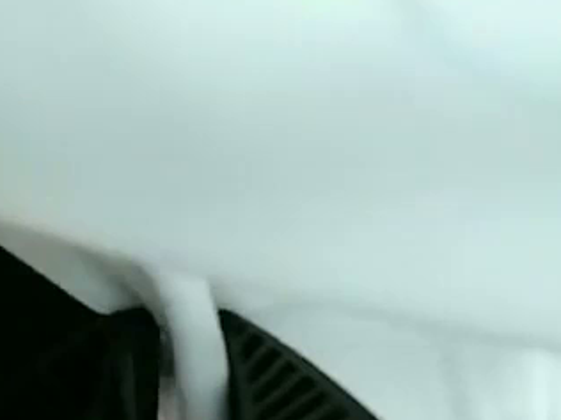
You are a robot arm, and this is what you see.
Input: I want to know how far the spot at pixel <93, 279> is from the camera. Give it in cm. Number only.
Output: 14.3
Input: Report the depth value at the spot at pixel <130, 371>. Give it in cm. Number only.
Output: 11.9
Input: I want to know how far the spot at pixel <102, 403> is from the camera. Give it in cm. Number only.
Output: 10.6
